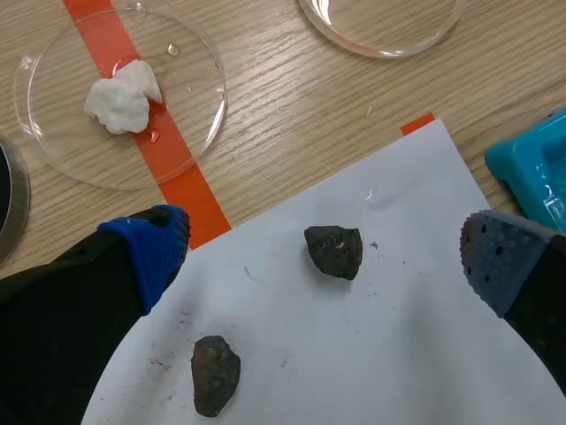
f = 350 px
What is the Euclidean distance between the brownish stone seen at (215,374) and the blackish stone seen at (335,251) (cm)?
6.7
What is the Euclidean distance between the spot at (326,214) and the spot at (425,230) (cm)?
4.9
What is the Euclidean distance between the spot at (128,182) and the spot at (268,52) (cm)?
9.3
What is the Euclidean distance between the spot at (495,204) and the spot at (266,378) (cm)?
13.8
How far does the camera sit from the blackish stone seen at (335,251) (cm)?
14.4
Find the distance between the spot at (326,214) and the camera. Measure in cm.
16.3
